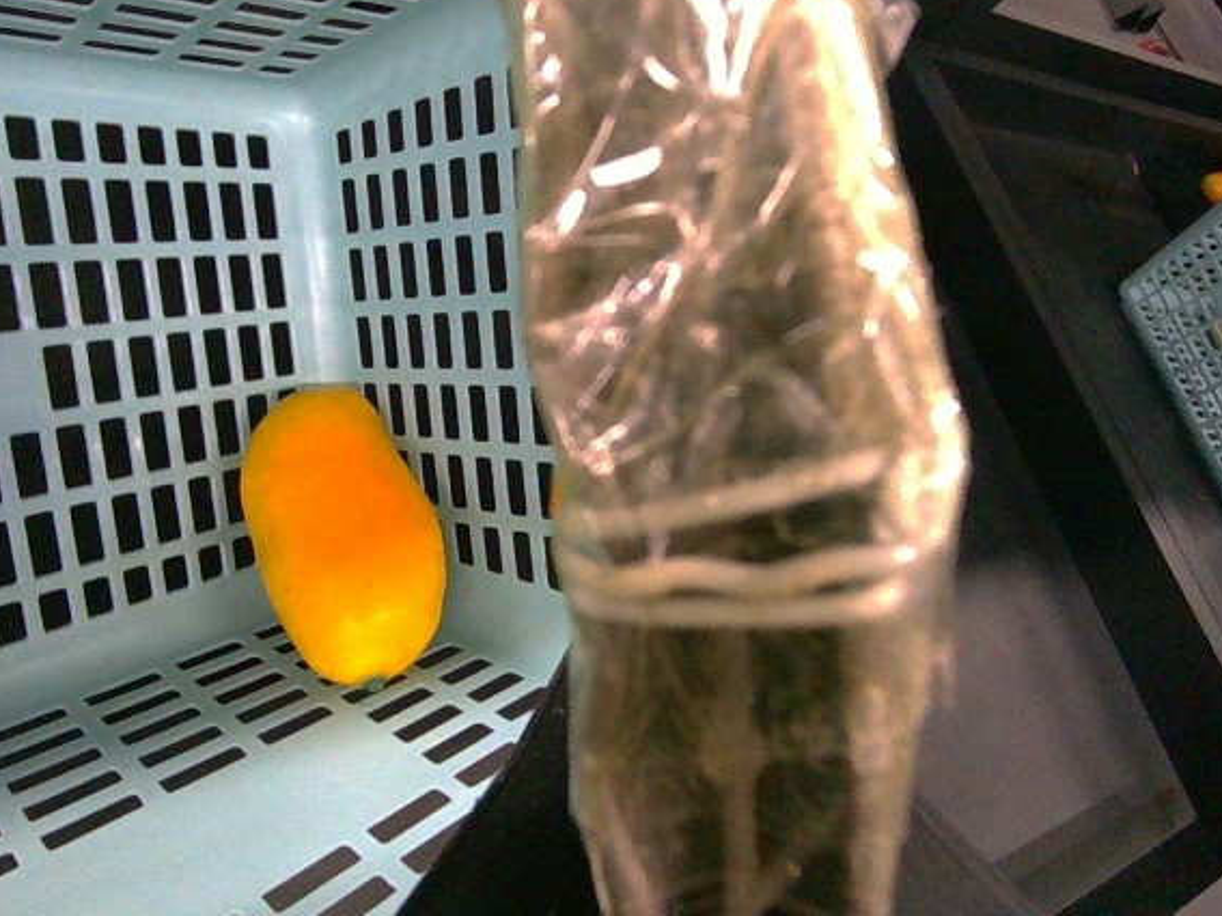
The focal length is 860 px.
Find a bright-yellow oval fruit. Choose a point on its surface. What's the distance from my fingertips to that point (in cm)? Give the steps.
Where the fingertips would meet: at (666, 566), depth ≈ 10.2 cm
Bright-yellow oval fruit: at (337, 511), depth ≈ 28.9 cm
Forward = object depth - fingertip depth = 28.9 - 10.2 = 18.7 cm
Right of the fingertips ≈ -9.2 cm
Down from the fingertips ≈ 1.6 cm
Distance = √(forward² + right² + down²) = √(18.7² + (-9.2)² + 1.6²) = 20.9 cm
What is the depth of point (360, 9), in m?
0.264
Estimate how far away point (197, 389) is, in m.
0.317
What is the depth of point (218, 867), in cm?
21.2
